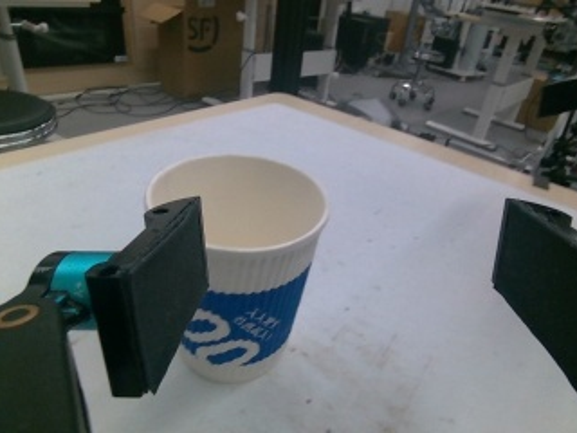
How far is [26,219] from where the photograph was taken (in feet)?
0.96

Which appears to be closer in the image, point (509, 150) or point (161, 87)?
point (509, 150)

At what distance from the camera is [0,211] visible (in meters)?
0.30

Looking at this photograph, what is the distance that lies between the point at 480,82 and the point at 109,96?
4021 mm

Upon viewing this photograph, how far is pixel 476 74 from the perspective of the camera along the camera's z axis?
15.128 feet

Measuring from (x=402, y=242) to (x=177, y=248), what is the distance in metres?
0.26

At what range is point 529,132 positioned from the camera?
2900 millimetres

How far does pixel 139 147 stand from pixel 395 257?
0.28 meters

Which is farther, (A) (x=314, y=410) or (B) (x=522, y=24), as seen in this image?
(B) (x=522, y=24)

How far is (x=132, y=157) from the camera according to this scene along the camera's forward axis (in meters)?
0.39

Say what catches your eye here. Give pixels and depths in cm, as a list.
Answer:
- cup (237, 271): 14.3 cm

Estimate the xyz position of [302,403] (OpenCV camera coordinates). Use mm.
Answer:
(7, 91, 189)

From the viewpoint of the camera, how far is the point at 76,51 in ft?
7.76

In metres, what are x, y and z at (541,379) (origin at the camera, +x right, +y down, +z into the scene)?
(0.145, 0.093, 0.212)

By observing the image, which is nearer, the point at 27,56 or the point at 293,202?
the point at 293,202

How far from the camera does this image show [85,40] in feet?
7.78

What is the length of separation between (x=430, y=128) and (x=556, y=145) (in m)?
1.22

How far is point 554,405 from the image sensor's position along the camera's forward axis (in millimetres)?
200
